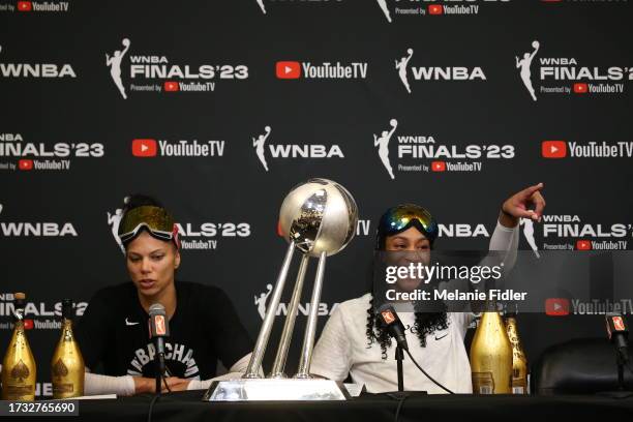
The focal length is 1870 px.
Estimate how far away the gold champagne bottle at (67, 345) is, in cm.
461.7
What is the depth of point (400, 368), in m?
4.12
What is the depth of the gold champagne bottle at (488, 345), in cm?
462.1
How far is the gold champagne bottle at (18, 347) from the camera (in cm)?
448.0
